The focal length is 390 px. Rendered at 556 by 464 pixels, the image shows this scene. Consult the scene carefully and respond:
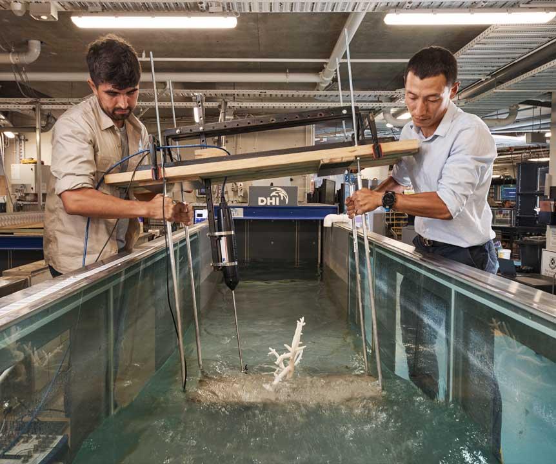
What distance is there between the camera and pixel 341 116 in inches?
53.2

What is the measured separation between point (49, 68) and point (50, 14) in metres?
3.75

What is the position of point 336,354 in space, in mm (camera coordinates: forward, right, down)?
(2521, 374, 783)

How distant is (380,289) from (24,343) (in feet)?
5.56

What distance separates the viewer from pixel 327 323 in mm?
3193

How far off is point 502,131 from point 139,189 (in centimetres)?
1146

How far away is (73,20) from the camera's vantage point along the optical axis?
3.44 meters

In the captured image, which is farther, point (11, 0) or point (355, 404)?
point (11, 0)

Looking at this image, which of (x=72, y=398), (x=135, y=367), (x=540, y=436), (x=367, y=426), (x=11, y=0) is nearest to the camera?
(x=540, y=436)

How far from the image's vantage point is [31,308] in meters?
0.89

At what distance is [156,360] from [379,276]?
124cm

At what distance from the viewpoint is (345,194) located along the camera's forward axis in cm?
554

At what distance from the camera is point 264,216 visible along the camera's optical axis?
5.22 m

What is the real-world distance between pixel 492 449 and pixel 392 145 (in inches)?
39.2

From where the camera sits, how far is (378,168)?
1348 cm

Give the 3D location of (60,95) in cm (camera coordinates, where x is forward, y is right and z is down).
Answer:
(757, -418, -262)

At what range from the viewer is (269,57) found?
231 inches

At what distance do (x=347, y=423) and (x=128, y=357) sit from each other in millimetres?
870

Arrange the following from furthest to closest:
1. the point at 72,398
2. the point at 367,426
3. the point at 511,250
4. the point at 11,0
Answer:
the point at 511,250
the point at 11,0
the point at 367,426
the point at 72,398

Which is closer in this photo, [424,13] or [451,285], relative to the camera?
[451,285]

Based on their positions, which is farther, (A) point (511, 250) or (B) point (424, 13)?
(A) point (511, 250)

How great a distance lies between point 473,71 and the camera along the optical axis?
497 cm

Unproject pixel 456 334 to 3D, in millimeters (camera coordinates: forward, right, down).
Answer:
(1313, 595, 343)
